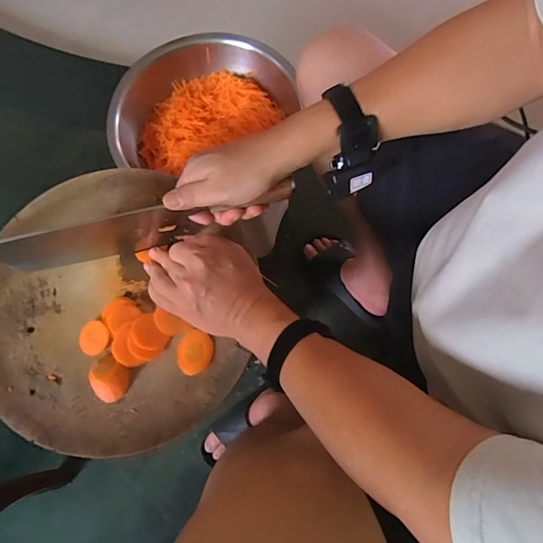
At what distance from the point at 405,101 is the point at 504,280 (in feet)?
0.594

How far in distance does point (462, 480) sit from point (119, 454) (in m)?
0.355

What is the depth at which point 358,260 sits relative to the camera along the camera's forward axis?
0.749 meters

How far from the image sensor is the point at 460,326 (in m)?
0.287

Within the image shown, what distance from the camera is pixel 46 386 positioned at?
43.5cm

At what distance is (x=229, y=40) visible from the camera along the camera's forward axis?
0.724 m

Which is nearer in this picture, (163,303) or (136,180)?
(163,303)

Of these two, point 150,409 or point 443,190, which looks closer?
point 150,409

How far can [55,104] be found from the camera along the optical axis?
1039 mm

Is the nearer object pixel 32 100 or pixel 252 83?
pixel 252 83

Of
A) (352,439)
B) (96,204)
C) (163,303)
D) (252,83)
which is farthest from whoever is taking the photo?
(252,83)

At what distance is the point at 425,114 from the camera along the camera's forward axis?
35.6 cm

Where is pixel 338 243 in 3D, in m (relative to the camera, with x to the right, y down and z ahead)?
(0.153, -0.065, 0.883)

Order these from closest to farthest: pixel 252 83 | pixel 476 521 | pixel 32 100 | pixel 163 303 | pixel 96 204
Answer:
pixel 476 521
pixel 163 303
pixel 96 204
pixel 252 83
pixel 32 100

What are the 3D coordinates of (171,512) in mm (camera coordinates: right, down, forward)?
(-200, 482, 766)

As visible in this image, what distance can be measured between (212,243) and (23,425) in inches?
11.43

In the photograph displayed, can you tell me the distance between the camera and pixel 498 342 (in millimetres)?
251

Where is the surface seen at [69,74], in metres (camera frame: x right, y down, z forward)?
(-0.535, -0.522, 1.029)

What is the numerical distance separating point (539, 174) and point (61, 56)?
1205mm

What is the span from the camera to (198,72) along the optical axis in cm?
77.3

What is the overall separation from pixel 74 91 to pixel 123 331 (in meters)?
0.899

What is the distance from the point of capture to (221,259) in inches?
16.00

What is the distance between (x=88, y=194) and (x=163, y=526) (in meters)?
0.663
